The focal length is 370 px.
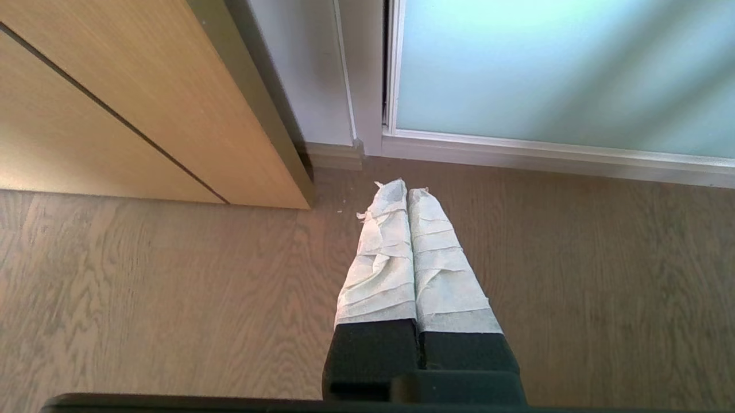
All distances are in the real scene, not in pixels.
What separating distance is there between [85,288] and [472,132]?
0.741 m

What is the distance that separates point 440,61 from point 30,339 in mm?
825

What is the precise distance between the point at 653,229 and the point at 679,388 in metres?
0.269

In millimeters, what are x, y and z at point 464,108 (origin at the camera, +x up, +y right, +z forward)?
(158, 148, 572)

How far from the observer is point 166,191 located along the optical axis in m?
0.629

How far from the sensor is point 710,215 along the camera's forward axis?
0.686 meters

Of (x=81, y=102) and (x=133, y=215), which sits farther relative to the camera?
(x=133, y=215)

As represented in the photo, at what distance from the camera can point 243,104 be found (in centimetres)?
34.9

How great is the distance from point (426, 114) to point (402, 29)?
188 millimetres

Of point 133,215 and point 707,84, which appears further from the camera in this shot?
point 133,215

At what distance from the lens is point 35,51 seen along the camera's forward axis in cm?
29.7

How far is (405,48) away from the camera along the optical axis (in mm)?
456

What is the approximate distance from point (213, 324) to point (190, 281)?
0.087 m

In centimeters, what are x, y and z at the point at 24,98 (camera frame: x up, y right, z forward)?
(11.2, -34.4, 36.8)

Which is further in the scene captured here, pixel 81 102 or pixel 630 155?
pixel 630 155

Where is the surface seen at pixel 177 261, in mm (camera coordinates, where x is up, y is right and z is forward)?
(-93, -344, 667)

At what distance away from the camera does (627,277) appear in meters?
0.656

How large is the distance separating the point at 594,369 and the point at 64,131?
32.93 inches

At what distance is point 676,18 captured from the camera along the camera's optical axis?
1.247 feet

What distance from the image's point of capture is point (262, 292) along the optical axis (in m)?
0.653

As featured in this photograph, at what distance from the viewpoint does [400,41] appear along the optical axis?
0.444 meters
